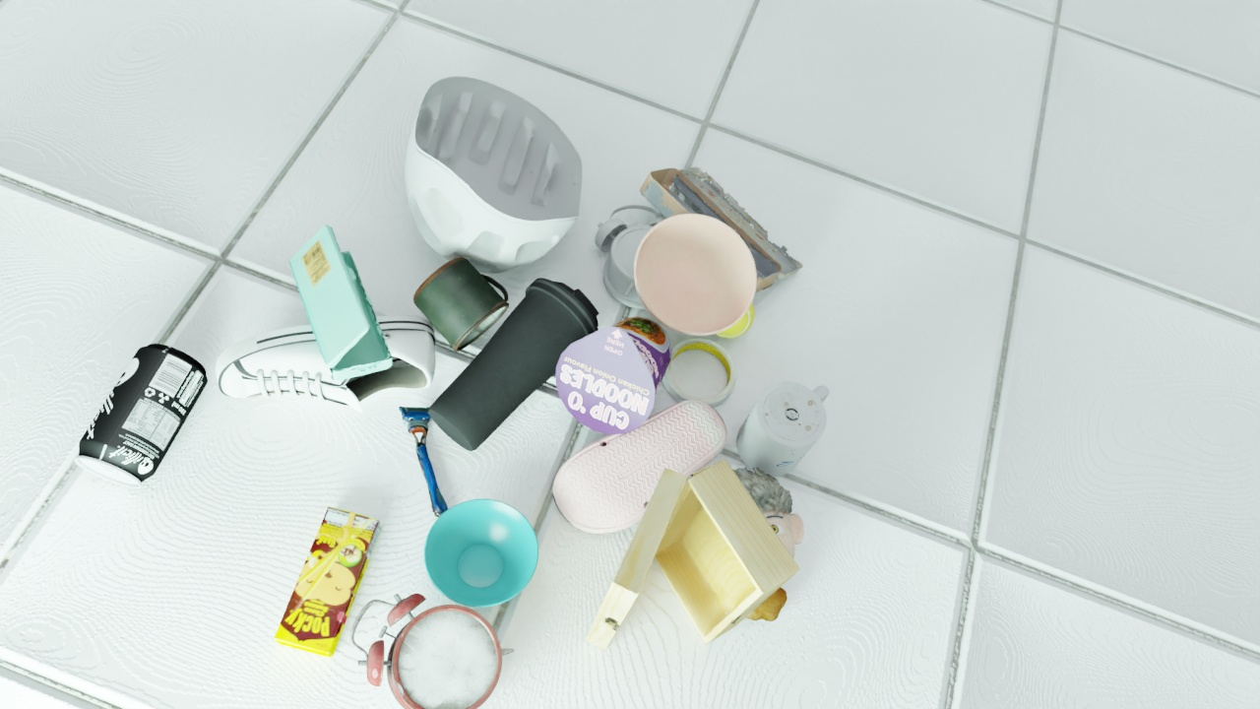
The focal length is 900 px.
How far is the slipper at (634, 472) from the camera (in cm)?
105.8
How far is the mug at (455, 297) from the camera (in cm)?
107.9
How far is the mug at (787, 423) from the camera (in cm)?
108.8
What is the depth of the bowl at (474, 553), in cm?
98.4
